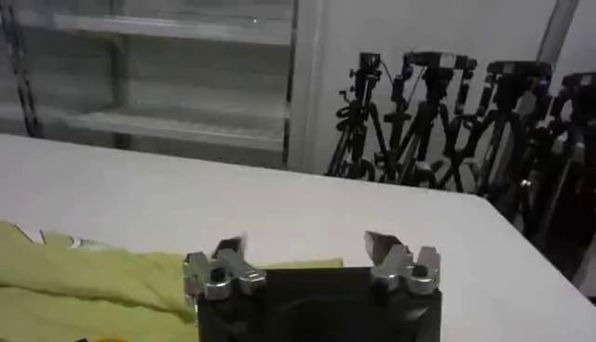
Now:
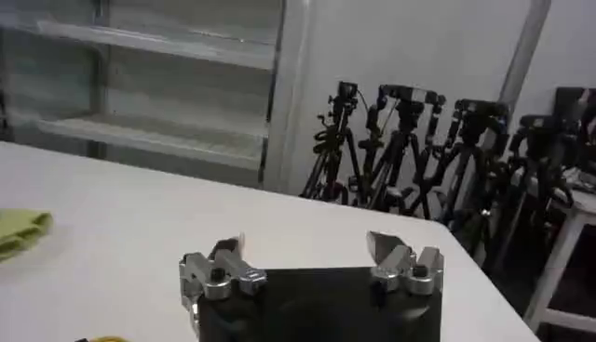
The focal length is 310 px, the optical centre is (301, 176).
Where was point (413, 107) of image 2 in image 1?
[442, 74]
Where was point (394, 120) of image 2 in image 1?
[421, 90]
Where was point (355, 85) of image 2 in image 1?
[378, 56]
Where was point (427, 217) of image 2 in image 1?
[460, 190]
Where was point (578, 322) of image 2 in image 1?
out of view
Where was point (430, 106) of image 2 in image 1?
[460, 72]
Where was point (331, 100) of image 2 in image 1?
[353, 74]
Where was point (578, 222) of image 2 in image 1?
out of view
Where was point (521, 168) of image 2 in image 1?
[565, 133]
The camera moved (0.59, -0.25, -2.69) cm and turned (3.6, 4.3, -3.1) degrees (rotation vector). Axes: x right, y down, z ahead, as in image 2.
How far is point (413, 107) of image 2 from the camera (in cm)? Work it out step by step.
In image 1: (442, 74)
Lens distortion: small
With the camera's turn undone = (442, 74) rotated by (-3.6, -4.3, 3.1) degrees = (417, 105)
Shift in x = 417 − 413 = 4 px, too small to triangulate
Estimated depth ≈ 118.4 cm
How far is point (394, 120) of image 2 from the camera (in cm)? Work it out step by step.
In image 1: (421, 90)
Lens distortion: small
With the camera's turn undone = (421, 90) rotated by (-3.6, -4.3, 3.1) degrees = (397, 118)
Shift in x = 397 − 394 = 3 px, too small to triangulate
Estimated depth ≈ 147.5 cm
